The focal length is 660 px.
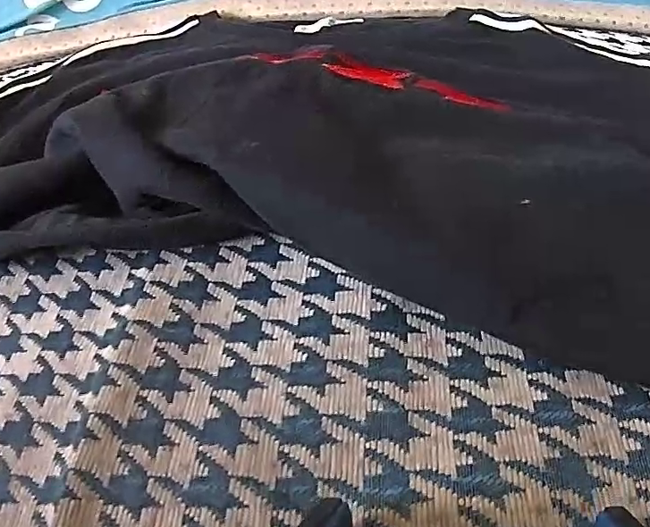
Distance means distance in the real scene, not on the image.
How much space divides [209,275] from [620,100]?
0.225 metres

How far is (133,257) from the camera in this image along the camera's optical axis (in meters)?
0.265

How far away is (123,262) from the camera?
0.866 feet

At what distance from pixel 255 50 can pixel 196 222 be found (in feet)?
0.527

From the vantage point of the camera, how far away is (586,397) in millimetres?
183

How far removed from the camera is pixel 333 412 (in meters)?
0.189

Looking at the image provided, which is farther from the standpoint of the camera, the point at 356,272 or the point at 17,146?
the point at 17,146

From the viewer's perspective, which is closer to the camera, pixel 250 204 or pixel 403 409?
pixel 403 409

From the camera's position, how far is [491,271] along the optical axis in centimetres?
20.8

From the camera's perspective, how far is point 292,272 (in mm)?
248

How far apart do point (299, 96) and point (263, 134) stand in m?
0.033

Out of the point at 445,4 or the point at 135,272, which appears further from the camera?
the point at 445,4

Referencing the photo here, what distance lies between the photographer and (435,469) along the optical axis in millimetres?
168

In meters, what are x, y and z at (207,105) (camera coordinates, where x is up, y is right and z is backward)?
(0.064, -0.049, -0.263)

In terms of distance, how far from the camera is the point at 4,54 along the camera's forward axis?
1.529 ft

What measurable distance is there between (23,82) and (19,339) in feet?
0.809

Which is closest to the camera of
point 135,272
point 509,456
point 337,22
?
point 509,456

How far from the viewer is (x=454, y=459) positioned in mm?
171

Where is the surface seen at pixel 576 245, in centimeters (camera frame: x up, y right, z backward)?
(0.7, 8.3, -21.2)

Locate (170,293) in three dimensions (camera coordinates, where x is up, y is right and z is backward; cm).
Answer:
(-1.0, -5.7, -24.2)

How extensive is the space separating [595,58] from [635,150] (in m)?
0.112

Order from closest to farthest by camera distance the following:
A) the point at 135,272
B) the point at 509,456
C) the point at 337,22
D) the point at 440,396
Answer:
the point at 509,456
the point at 440,396
the point at 135,272
the point at 337,22

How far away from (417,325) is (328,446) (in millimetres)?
56
